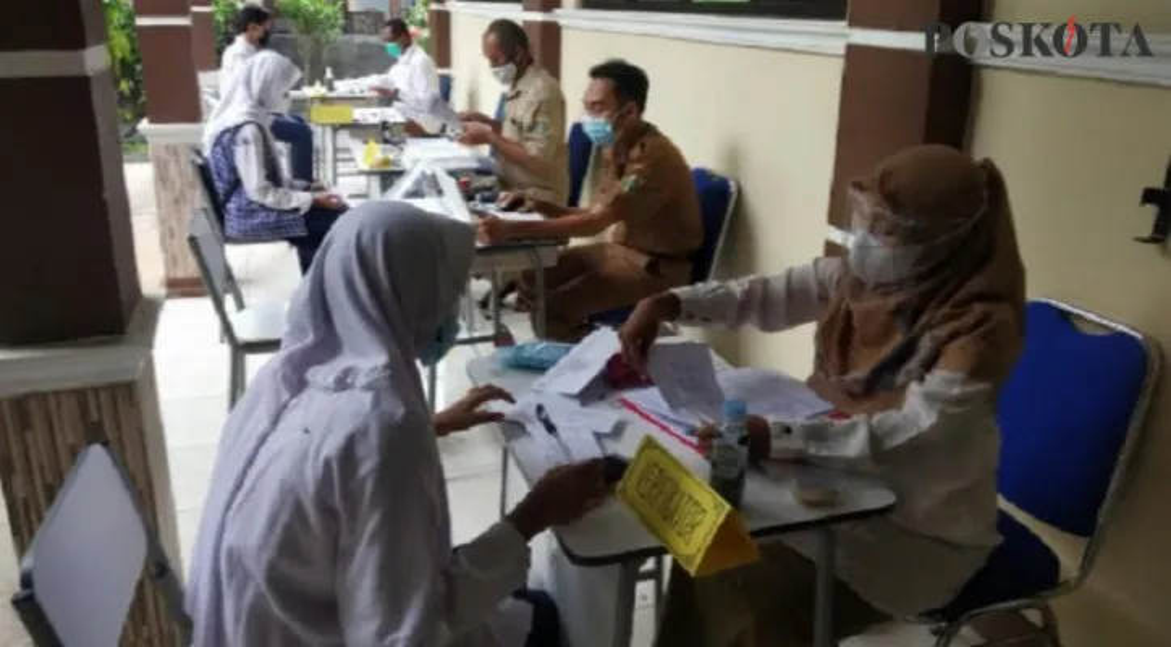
[request] How long do you think the hand sanitizer bottle at pixel (731, 453) is?
[reply] roughly 0.16 m
[request] Please work out how wide the white shirt at pixel (885, 450) is.
[reply] roughly 0.42 m
[request] Let me know whether the hand sanitizer bottle at pixel (731, 453) exceeds 0.027 m in width.
[reply] yes
[request] Guess how far the white shirt at pixel (885, 450) is from the lens.
[reply] roughly 2.26 m
